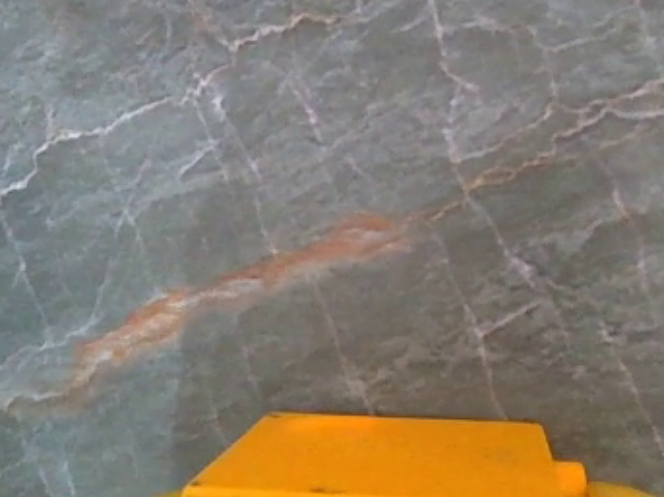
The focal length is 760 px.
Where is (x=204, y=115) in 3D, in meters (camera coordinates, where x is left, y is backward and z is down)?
(0.018, -0.112, -0.019)

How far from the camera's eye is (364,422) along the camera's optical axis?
0.339 ft

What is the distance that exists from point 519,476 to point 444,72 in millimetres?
54

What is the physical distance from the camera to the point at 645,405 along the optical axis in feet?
0.321

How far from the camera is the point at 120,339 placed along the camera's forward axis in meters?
0.117

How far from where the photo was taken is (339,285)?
0.354ft

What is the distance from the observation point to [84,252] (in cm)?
11.8

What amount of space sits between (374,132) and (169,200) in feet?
0.105

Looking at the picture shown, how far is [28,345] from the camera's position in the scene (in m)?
0.121

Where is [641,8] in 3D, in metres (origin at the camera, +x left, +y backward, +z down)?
(-0.041, -0.096, -0.032)

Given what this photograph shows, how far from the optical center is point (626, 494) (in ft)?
0.282

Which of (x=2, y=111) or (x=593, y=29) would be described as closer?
(x=593, y=29)

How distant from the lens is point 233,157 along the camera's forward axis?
0.111 m

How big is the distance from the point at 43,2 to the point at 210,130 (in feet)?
0.109

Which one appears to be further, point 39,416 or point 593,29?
point 39,416

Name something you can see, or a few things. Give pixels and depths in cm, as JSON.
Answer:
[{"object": "grey marbled tabletop", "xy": [554, 76], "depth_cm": 9.9}]

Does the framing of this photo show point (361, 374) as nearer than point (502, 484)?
No

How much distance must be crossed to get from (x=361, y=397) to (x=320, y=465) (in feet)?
0.075
